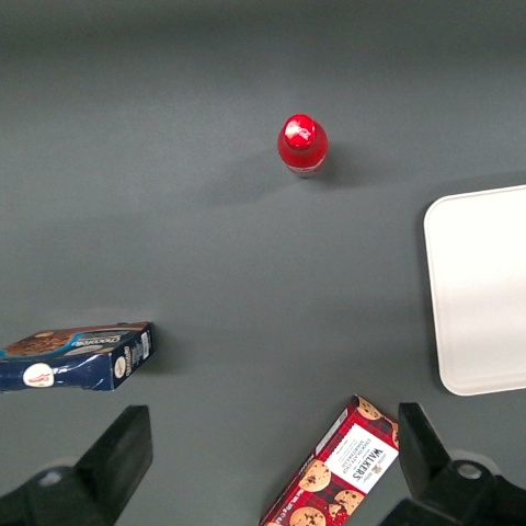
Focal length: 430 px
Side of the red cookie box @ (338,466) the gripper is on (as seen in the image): left
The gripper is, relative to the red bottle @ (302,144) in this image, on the left.
